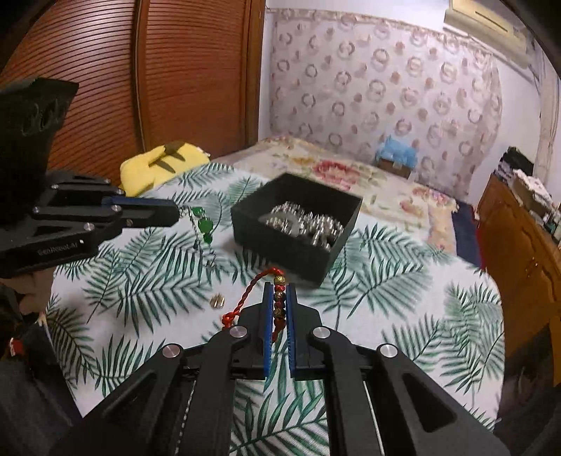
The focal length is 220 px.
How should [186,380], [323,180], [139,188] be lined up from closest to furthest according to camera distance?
[186,380]
[139,188]
[323,180]

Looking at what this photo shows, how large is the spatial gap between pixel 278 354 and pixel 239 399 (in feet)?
0.187

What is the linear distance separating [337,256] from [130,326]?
0.862ft

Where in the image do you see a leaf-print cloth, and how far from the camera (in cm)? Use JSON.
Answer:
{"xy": [403, 309], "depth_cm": 21.3}

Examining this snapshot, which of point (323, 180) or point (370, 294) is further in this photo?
point (323, 180)

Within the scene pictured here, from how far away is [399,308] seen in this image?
0.214 m

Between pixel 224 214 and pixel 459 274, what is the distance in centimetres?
39.0

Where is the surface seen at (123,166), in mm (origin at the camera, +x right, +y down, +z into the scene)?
(-521, -236, 553)

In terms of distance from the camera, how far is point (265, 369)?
6.5cm

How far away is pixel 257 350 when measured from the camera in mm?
73

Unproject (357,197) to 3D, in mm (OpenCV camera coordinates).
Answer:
(108, -54, 285)

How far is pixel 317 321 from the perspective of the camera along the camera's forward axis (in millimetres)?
90

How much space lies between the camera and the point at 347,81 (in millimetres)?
1539

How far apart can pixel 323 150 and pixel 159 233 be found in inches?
51.59

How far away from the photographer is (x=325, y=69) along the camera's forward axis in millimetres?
1554

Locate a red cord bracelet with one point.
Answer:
(279, 302)

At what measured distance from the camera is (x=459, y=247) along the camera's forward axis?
2.390 feet

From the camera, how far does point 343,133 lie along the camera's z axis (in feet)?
6.166
